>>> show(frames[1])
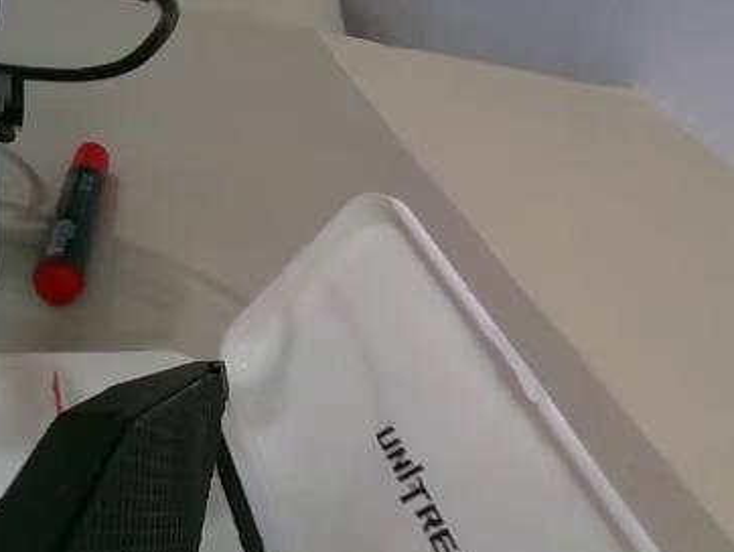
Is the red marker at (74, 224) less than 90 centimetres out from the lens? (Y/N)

Y

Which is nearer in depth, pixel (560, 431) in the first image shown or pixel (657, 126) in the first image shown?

pixel (560, 431) in the first image shown

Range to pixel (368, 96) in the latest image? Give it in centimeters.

63.5 centimetres

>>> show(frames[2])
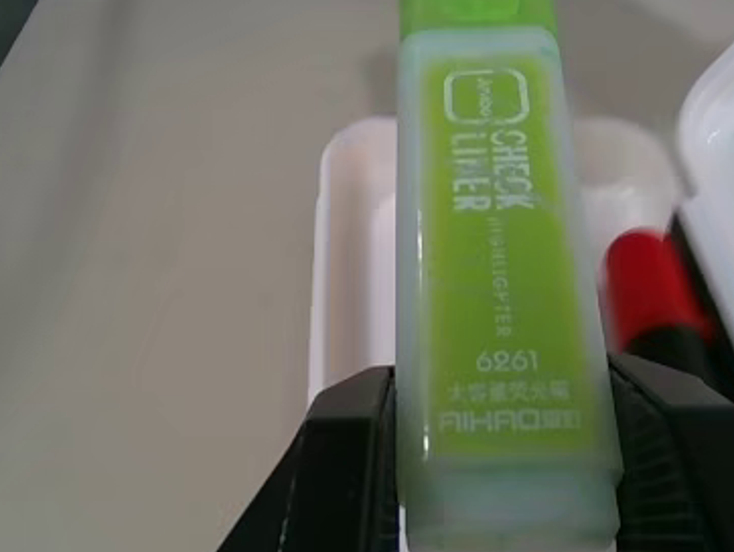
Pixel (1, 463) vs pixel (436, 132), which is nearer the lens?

pixel (436, 132)

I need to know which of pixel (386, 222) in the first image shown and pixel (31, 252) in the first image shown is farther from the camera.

pixel (31, 252) in the first image shown

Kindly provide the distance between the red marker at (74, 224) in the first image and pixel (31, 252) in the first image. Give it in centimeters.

2.1 centimetres

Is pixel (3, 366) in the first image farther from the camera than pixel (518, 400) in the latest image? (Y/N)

Y

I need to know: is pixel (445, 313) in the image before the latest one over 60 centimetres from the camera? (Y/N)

N

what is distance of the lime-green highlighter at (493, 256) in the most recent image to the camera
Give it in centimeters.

9.9 centimetres

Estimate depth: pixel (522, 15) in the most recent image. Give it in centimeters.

12.4 centimetres

